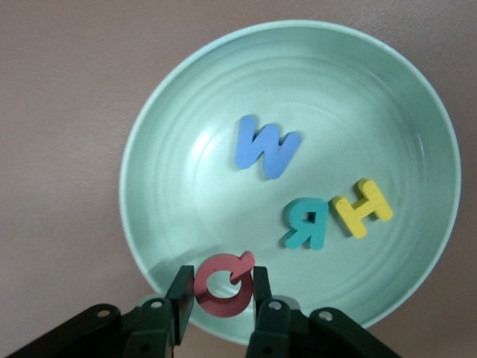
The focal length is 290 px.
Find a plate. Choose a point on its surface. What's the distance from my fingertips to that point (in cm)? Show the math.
Where the fingertips would meet: at (222, 291), depth ≈ 16.4 cm
Plate: at (149, 112), depth ≈ 15.8 cm
Ahead = object depth − fingertip depth = 15.8 − 16.4 = -0.6 cm
Right of the fingertips ≈ -4.0 cm
Down from the fingertips ≈ -10.1 cm
Total distance = √(ahead² + right² + down²) = √((-0.6)² + (-4.0)² + (-10.1)²) = 10.9 cm
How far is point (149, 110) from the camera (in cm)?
15.6
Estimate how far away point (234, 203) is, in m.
0.194
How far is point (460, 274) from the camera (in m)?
0.213
